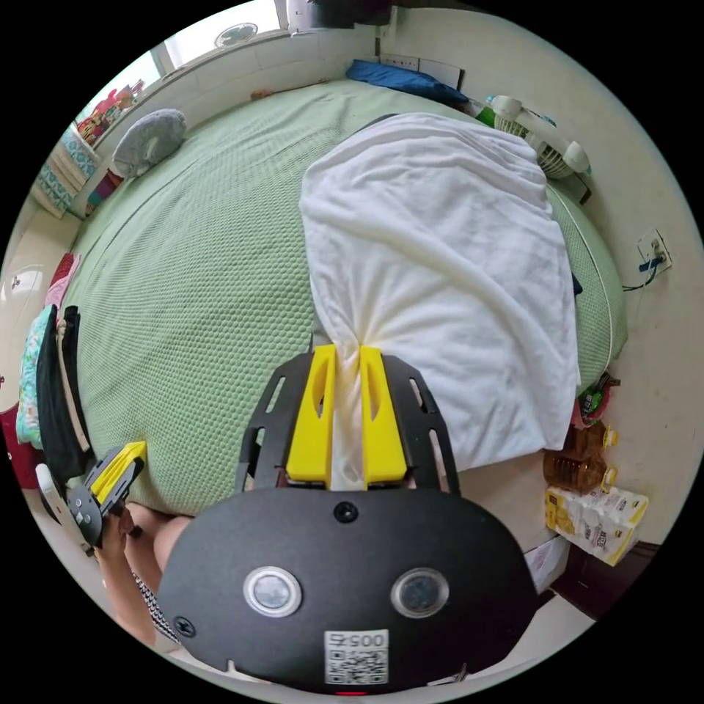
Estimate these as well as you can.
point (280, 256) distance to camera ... 17.9 cm
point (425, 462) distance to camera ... 6.1 cm
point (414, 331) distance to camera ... 13.5 cm
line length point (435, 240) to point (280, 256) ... 14.2 cm
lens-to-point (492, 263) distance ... 11.9 cm
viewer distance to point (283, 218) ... 18.6 cm
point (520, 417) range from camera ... 12.2 cm
